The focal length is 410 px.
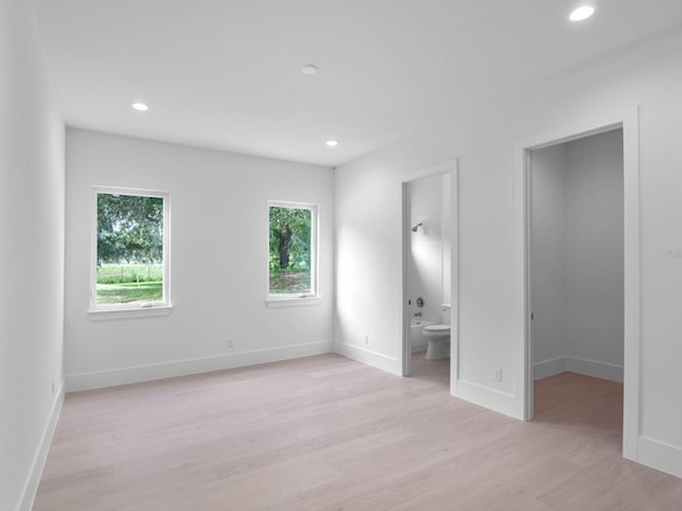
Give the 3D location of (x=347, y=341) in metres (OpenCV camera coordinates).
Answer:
(0.09, 1.20, 5.68)

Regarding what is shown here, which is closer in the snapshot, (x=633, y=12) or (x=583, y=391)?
(x=633, y=12)

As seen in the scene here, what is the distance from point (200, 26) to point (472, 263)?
2890 millimetres

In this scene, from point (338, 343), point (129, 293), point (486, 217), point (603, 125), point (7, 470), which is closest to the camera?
point (7, 470)

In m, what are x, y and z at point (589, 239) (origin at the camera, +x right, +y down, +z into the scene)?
(2.84, -0.19, 4.69)

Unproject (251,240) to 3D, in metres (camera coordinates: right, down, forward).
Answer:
(-1.18, -0.20, 5.31)

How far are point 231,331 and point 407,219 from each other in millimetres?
2602

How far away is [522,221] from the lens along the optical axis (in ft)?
11.0

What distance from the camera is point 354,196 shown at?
5.57m

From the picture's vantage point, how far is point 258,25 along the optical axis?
96.4 inches

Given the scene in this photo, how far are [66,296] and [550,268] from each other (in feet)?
17.4

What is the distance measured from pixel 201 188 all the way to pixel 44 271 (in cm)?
244

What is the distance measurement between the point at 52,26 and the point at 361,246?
3835mm

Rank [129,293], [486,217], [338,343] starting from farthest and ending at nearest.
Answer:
[338,343] → [129,293] → [486,217]

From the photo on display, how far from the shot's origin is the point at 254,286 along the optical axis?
17.5 feet

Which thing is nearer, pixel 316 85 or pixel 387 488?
pixel 387 488

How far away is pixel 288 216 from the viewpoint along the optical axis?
575 centimetres

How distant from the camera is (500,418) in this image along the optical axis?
3430 mm

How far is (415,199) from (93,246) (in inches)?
170

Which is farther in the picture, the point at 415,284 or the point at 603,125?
the point at 415,284

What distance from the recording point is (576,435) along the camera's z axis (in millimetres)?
3097

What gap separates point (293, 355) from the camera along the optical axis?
5587 millimetres

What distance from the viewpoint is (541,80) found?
3.25 meters
